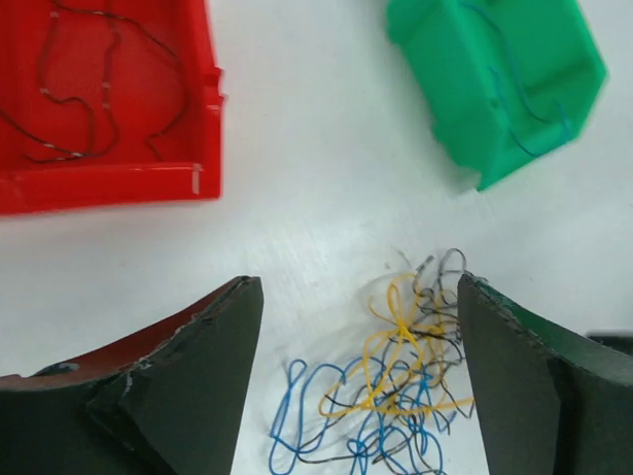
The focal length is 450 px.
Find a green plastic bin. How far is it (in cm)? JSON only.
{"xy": [492, 36], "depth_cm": 40.8}
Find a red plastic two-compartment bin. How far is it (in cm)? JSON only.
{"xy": [143, 134], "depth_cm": 28.9}
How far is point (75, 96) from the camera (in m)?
0.277
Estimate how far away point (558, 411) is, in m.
0.074
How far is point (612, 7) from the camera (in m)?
0.483
